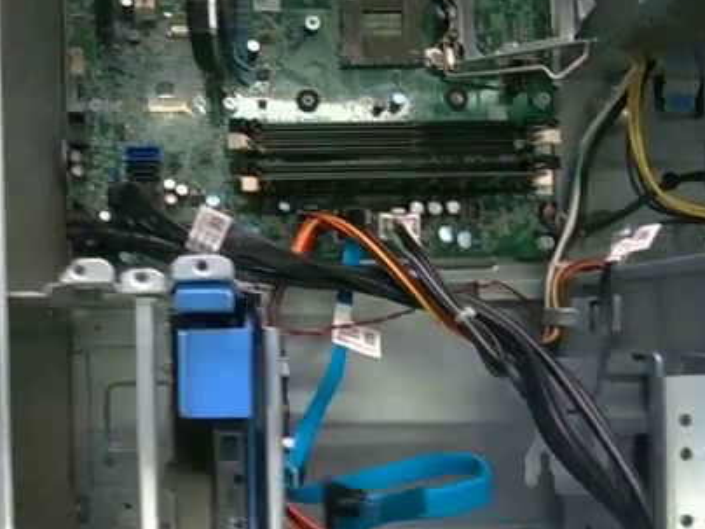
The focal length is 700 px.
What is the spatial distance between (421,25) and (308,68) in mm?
61

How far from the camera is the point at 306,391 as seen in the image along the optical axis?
354 mm

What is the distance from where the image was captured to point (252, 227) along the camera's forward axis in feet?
1.127

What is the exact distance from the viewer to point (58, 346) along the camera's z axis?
0.315 m

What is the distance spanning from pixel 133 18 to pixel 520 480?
1.014ft

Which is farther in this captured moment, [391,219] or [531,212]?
[531,212]

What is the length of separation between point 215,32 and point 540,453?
0.227 meters

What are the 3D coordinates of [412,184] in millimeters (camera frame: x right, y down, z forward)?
(28, -38, 345)

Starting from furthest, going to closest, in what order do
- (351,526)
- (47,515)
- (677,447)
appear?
(47,515), (677,447), (351,526)

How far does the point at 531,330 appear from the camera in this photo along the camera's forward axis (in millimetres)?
361

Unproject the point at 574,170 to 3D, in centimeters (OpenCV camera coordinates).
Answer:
(11.0, -4.6, 36.6)

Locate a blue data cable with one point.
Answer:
(416, 480)

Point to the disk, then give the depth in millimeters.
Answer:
(210, 370), 199 millimeters

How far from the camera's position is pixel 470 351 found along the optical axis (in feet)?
1.222

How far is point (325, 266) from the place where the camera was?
28.5 cm

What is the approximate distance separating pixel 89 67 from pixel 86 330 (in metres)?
0.132

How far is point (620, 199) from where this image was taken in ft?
1.248

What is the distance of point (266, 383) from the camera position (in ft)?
0.698

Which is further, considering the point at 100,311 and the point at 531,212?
the point at 531,212
